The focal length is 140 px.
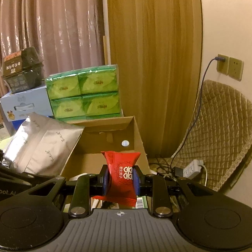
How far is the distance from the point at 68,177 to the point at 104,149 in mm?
154

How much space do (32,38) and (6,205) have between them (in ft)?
5.573

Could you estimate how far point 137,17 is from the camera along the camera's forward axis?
0.549m

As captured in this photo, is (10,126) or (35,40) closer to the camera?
(10,126)

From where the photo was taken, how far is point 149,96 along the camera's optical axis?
2.551 feet

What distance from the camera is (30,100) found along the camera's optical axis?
49.9 centimetres

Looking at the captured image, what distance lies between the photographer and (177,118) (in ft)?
2.899

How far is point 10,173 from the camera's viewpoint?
91 millimetres

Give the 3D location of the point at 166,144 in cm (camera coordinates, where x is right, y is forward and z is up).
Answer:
(28.3, 98.5, -12.4)

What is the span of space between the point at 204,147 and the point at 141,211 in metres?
0.717

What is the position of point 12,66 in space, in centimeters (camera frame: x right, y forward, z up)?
(-45.2, 41.6, 25.1)

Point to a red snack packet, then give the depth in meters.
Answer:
(121,174), 0.132 meters

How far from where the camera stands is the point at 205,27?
57.2cm

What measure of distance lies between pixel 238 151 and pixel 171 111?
48.7cm

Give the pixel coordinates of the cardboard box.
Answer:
(136, 132)

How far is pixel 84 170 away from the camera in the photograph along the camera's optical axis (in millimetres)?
421

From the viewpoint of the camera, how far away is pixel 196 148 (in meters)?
0.722

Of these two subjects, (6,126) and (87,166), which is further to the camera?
(6,126)

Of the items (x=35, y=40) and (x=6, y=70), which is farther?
(x=35, y=40)
